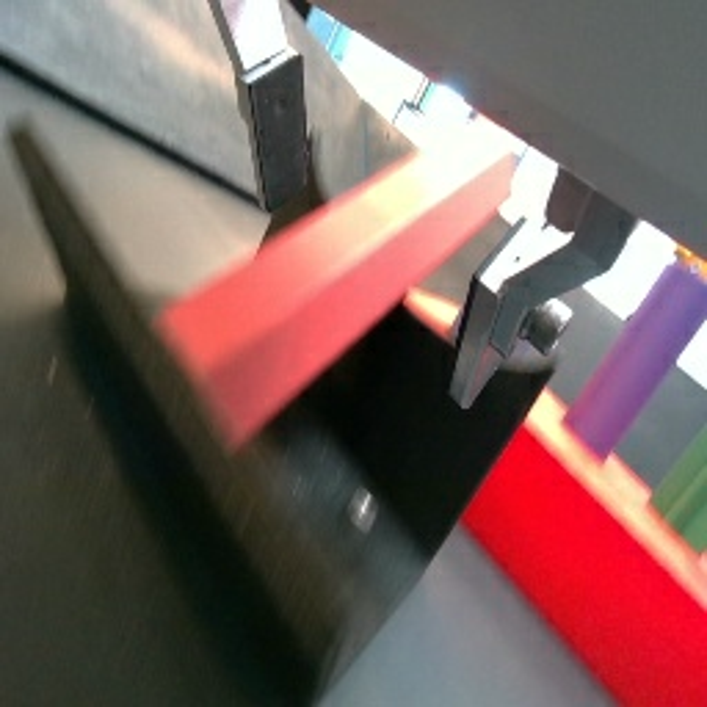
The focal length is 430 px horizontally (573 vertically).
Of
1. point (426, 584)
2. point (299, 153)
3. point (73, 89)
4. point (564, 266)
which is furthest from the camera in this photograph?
point (73, 89)

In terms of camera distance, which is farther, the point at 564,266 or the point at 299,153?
the point at 299,153

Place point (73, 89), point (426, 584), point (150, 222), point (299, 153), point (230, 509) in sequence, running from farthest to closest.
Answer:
1. point (73, 89)
2. point (150, 222)
3. point (299, 153)
4. point (426, 584)
5. point (230, 509)

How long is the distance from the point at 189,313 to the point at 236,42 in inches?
3.54

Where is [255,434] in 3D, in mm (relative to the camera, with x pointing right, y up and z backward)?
(-29, -20, -139)

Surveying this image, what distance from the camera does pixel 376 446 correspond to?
16.3cm

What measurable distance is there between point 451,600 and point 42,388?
141 mm

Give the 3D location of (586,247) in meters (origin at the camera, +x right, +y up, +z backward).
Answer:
(0.055, 0.018, -0.097)

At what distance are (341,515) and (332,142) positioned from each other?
481 mm

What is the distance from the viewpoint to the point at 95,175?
0.218 m

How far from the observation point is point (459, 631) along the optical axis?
0.149m

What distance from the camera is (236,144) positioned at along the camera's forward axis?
388 millimetres

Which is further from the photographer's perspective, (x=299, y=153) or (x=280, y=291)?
(x=299, y=153)

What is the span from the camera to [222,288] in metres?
0.104

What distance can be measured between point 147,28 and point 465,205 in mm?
284

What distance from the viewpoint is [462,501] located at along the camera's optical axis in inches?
5.77

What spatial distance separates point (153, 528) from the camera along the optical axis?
9.9 cm

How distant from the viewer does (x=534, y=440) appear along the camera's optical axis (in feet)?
0.640

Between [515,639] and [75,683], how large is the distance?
0.508 ft

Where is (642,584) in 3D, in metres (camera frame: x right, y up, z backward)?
(0.125, -0.073, -0.180)

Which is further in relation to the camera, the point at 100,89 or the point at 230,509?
the point at 100,89

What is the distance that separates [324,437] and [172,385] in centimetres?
8.9

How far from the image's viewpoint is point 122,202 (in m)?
0.217
